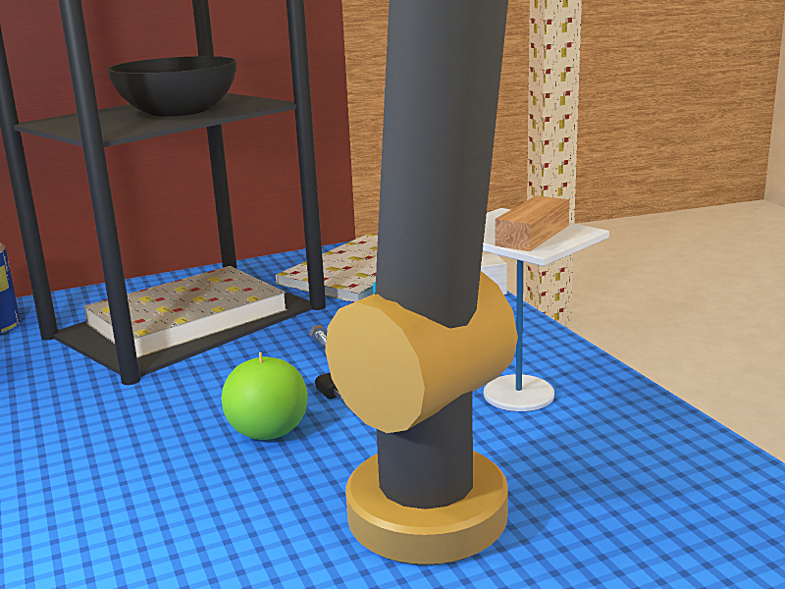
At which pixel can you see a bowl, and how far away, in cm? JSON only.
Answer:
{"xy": [174, 85], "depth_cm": 102.4}

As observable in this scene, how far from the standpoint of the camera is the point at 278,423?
868 mm

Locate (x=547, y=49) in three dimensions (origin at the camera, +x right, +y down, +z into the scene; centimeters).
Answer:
(50.8, -80.5, 300.9)

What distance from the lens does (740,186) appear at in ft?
15.836

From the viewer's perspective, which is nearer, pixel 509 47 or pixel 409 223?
pixel 409 223

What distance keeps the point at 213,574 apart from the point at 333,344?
203mm

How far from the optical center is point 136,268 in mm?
1667

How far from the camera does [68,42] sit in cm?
89.3

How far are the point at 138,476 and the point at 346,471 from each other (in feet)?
0.634

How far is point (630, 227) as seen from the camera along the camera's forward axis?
4.537 metres

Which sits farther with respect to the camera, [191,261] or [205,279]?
[191,261]

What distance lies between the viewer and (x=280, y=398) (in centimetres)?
86.4

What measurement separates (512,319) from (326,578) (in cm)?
24.5

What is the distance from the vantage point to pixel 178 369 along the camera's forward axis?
1059mm

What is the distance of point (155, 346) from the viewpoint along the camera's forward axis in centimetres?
109.3

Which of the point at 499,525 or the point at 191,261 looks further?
the point at 191,261

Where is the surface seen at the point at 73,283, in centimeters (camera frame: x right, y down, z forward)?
(-56.9, -2.0, 162.9)

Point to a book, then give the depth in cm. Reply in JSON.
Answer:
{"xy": [190, 308], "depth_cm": 115.1}

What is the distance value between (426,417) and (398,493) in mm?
82
